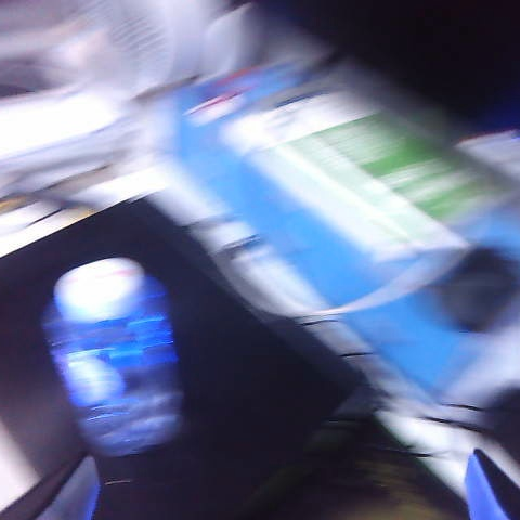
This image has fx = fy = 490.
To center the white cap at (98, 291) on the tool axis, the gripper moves 22.4cm left and 20.2cm down.
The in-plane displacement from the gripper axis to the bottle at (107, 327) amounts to 20.2cm left and 21.5cm down.
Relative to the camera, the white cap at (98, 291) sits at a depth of 48.8cm.
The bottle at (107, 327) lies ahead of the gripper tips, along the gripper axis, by 29.4cm.
